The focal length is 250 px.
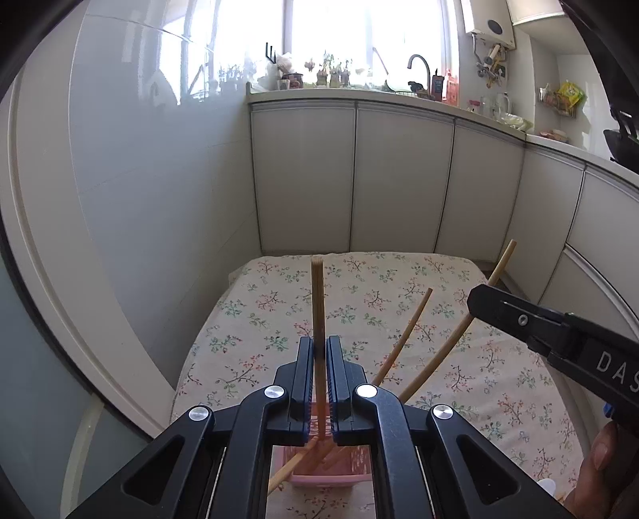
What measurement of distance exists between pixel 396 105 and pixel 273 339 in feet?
2.918

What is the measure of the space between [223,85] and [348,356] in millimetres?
787

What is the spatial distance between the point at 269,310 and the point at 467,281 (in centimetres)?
44.9

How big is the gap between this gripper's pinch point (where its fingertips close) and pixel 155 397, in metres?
0.240

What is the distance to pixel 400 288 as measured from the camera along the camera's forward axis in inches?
19.22

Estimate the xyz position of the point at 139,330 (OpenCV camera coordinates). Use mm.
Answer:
(-318, 88, 339)

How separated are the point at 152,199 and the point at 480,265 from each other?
4.424 feet

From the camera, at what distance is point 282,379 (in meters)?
0.090

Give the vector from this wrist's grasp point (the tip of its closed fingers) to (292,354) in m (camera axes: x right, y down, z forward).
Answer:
(-0.042, 0.076, 0.228)

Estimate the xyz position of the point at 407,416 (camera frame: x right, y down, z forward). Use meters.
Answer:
(0.029, 0.045, 0.068)

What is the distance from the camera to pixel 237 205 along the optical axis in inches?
30.80

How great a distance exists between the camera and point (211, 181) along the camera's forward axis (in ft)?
1.916

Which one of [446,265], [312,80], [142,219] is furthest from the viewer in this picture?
[312,80]

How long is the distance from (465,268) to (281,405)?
61.2 cm

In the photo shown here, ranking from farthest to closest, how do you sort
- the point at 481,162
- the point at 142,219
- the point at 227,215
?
the point at 481,162
the point at 227,215
the point at 142,219

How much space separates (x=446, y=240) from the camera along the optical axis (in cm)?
102.0

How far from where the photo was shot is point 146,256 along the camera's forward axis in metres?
0.360

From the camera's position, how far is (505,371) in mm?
304

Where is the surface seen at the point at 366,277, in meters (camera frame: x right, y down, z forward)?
(0.097, -0.007, 0.517)

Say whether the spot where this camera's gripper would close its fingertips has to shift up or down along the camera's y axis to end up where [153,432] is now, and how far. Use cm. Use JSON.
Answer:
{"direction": "down", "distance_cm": 14.4}

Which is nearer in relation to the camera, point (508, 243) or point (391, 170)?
point (391, 170)

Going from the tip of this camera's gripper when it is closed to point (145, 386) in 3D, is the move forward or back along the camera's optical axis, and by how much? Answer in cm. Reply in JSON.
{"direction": "forward", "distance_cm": 7.6}

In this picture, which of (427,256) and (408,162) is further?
(408,162)

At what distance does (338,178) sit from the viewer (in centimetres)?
90.2

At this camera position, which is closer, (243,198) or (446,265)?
(446,265)

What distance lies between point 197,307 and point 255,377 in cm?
33.6

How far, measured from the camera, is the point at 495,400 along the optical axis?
266mm
